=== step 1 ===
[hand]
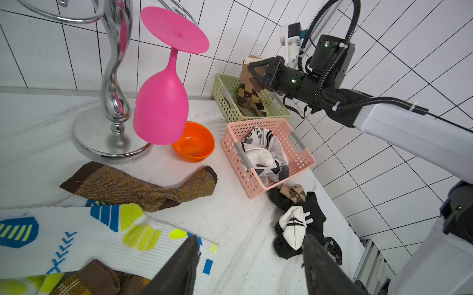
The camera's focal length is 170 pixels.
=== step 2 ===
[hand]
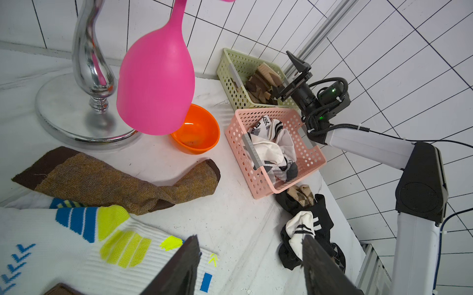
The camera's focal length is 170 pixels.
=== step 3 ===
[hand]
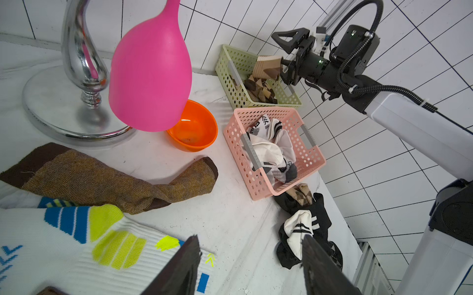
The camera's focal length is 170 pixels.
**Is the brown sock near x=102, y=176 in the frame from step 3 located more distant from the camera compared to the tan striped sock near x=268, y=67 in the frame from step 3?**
no

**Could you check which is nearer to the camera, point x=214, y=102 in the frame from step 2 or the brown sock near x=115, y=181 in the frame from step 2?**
the brown sock near x=115, y=181 in the frame from step 2

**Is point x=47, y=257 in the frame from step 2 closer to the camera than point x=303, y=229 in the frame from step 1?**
yes

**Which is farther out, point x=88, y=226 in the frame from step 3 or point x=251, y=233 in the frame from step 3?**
point x=251, y=233 in the frame from step 3

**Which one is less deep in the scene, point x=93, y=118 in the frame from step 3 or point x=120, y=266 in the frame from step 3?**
point x=120, y=266 in the frame from step 3

